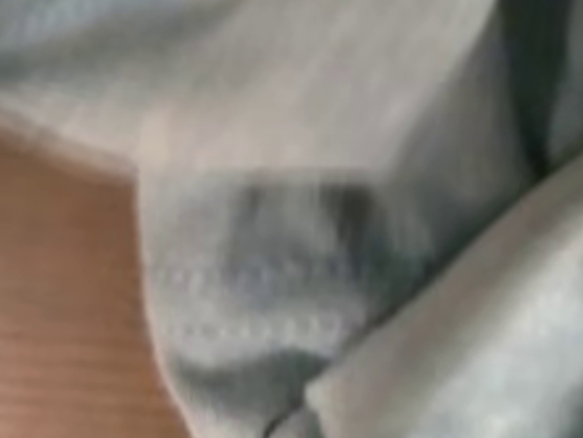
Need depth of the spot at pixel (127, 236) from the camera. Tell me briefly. It's roughly 98 millimetres from the lens.
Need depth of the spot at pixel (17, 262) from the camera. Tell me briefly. It's roughly 100 millimetres from the lens.
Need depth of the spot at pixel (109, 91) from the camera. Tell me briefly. It's roughly 93 millimetres from the lens.
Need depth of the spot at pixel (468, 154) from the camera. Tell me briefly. It's roughly 92 millimetres from the lens.
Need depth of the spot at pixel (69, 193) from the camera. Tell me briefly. It's roughly 97 millimetres from the lens.
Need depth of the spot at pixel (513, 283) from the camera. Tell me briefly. It's roughly 92 millimetres from the lens.
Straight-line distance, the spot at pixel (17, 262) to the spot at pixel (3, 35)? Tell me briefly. Looks like 25 millimetres.
